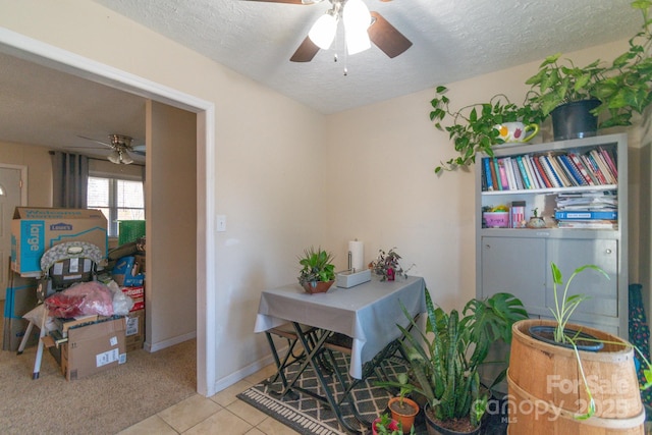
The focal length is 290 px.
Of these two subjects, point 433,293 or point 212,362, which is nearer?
point 212,362

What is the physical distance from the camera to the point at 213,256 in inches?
81.5

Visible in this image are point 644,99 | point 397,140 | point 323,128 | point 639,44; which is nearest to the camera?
point 644,99

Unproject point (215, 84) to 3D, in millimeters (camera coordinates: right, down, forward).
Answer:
(-804, -970, 2086)

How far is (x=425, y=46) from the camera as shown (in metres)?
1.88

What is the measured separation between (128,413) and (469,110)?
10.7 ft

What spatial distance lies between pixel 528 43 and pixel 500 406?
7.74 ft

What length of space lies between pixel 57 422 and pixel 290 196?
2200 mm

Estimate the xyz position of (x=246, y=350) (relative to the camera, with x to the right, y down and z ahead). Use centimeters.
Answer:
(-65, 108, 233)

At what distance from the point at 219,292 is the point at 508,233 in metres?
2.06

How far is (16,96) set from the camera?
2660mm

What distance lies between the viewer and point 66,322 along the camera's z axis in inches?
88.0

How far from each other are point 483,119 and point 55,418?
11.2 feet

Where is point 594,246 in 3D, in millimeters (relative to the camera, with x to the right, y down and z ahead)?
(1518, 161, 1622)

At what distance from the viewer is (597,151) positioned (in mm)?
1720

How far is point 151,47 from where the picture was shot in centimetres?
174

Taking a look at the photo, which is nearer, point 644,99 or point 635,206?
point 644,99

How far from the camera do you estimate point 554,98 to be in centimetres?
158

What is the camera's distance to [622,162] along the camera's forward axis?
1.55 m

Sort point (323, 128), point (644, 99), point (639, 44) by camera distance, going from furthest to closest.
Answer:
point (323, 128) > point (639, 44) > point (644, 99)

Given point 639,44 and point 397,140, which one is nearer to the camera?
point 639,44

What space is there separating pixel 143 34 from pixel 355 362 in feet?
7.30

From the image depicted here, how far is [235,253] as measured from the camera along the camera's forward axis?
2252mm
